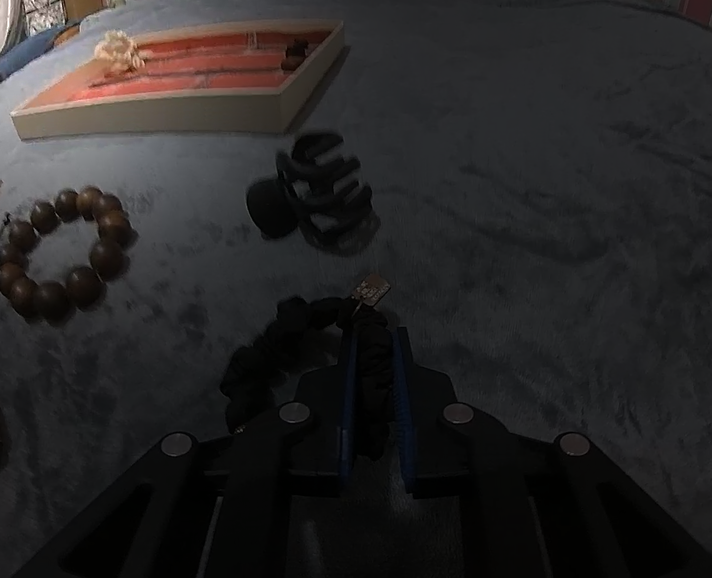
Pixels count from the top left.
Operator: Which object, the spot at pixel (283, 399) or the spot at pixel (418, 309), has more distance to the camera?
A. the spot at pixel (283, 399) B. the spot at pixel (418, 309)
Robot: B
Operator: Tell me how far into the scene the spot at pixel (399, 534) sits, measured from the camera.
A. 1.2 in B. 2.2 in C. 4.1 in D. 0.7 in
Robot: C
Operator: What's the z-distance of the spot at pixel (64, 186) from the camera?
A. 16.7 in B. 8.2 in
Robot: B
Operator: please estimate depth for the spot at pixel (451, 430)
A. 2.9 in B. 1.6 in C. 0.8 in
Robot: A
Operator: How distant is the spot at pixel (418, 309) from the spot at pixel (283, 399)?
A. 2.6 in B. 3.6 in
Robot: A
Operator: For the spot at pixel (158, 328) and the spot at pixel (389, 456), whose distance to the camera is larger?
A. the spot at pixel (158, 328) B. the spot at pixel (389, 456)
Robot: A
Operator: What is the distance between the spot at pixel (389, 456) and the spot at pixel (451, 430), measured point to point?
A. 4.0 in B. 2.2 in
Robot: B
